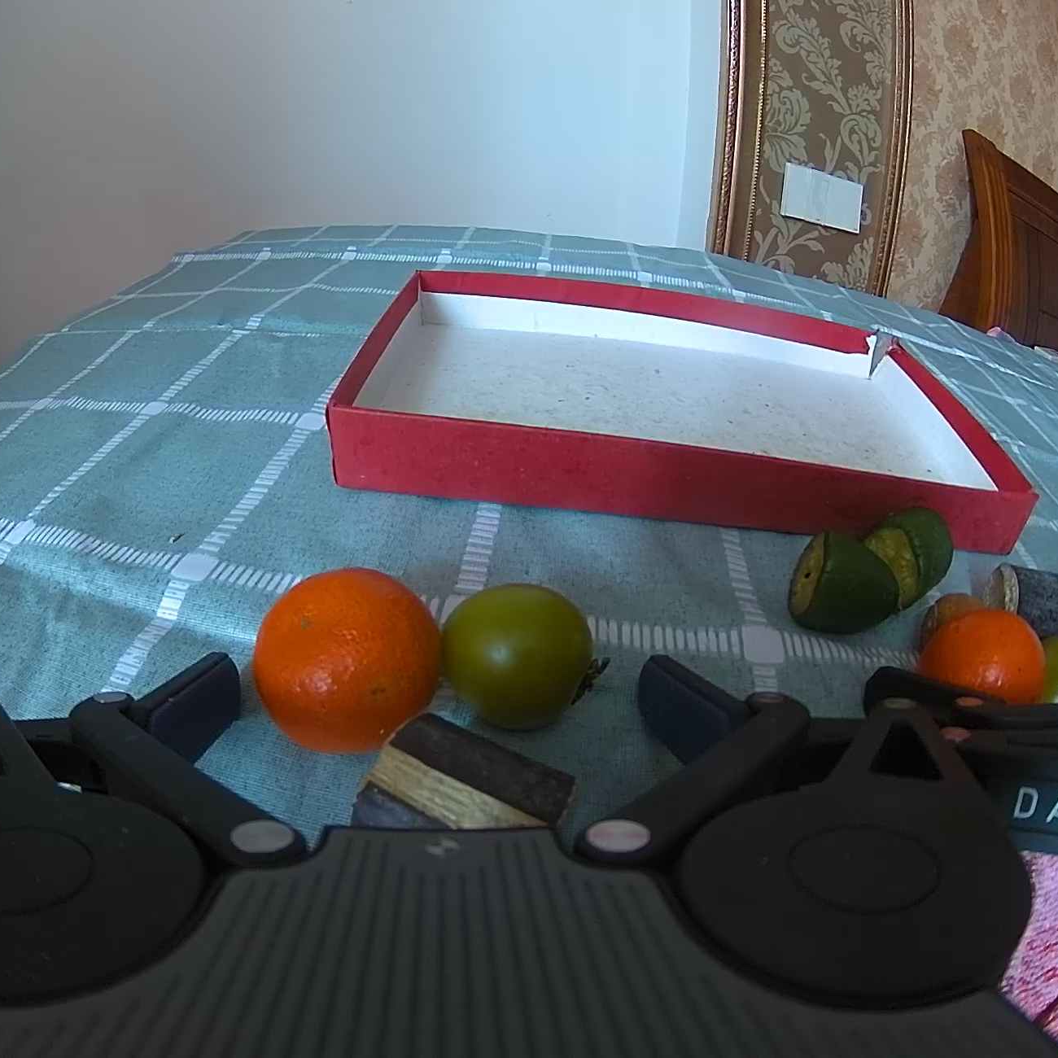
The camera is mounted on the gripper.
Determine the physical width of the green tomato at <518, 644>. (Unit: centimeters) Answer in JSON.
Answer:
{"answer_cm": 3.4}
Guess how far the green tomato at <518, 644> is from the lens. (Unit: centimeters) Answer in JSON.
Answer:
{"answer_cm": 12.9}
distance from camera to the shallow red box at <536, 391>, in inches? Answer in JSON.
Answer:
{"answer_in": 11.2}
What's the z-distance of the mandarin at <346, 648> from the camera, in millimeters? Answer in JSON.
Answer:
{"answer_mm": 122}
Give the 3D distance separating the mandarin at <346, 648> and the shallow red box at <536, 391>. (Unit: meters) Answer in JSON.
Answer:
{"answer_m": 0.195}
